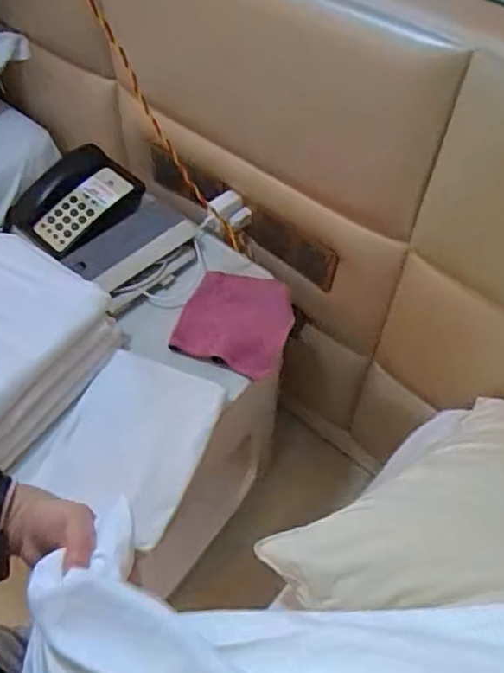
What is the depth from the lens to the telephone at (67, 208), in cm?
115.0
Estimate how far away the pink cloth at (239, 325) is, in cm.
100.0
